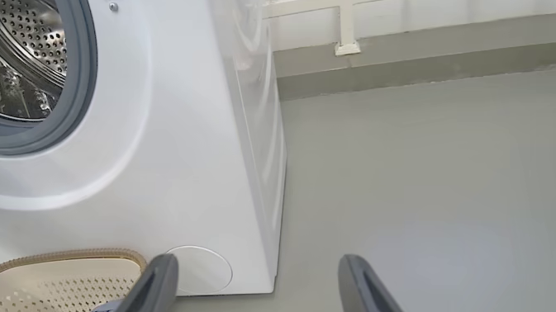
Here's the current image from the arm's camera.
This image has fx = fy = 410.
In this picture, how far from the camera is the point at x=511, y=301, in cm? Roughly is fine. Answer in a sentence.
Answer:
Measured from the camera, the point at x=511, y=301 is 55cm away.
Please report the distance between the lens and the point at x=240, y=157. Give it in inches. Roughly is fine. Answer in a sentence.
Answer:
In this image, the depth of the point at x=240, y=157 is roughly 18in.
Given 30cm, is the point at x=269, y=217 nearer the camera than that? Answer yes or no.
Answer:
No.
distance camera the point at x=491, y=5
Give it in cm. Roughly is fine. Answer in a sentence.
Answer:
Along the camera's viewing axis, the point at x=491, y=5 is 126cm out.
